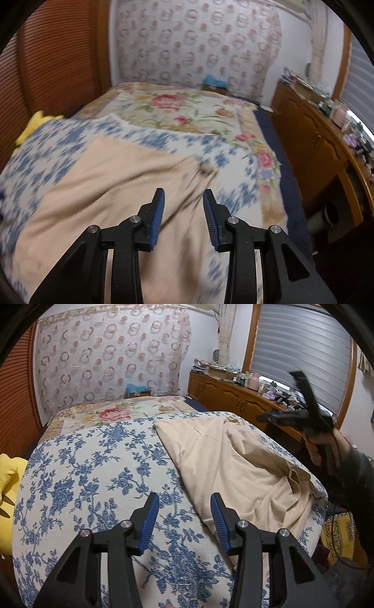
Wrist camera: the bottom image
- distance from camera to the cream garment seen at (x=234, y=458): 0.278 m
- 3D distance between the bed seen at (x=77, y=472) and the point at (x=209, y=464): 0.237 m
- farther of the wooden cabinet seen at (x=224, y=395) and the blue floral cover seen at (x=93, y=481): the wooden cabinet
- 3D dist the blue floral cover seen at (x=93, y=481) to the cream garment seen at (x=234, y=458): 0.259 m
